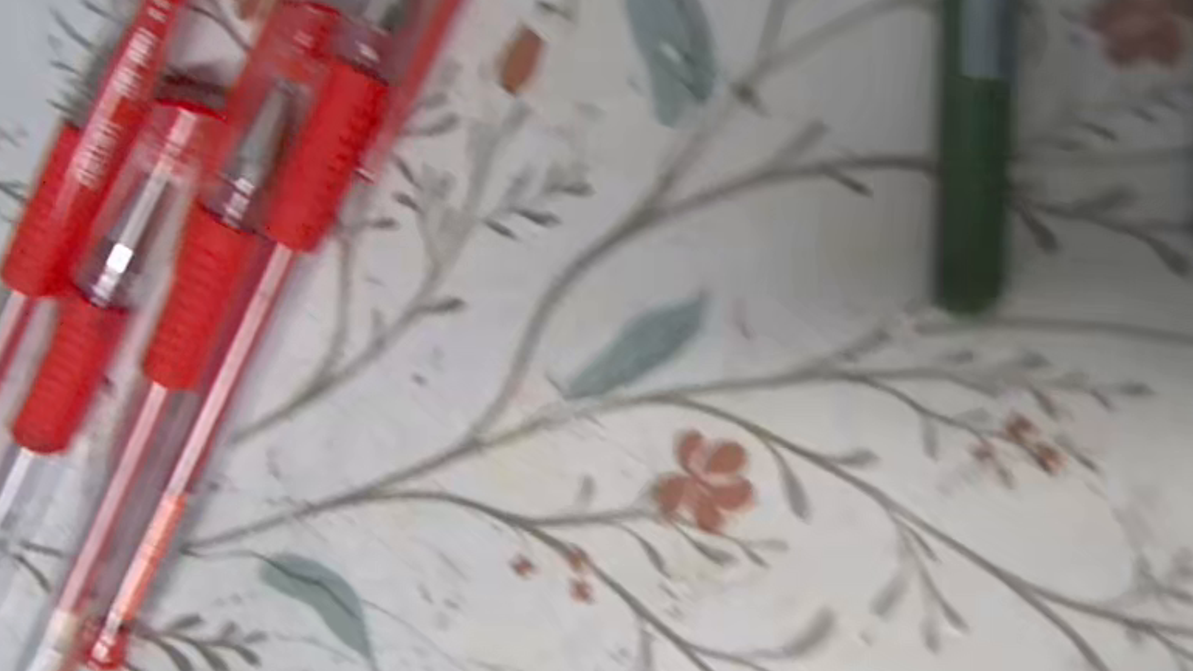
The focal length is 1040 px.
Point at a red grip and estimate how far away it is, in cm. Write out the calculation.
Pixel: (85, 329)
Endpoints: (40, 453), (96, 305)
Size in the image = √((96 - 40)² + (453 - 305)²) = 158 px
Actual size ≈ 2.8 cm
Depth = focal length × actual size / size in the image = 1040 × 2.8 / 158 = 18.4 cm
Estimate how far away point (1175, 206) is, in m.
0.146
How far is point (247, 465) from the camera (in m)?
0.185
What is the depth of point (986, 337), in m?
0.154
